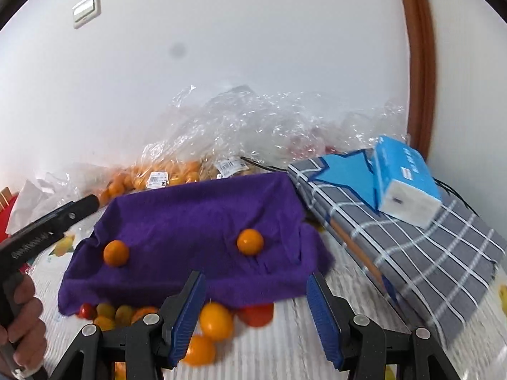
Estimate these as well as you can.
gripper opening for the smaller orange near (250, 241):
3.1 cm.
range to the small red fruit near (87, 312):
20.0 cm.
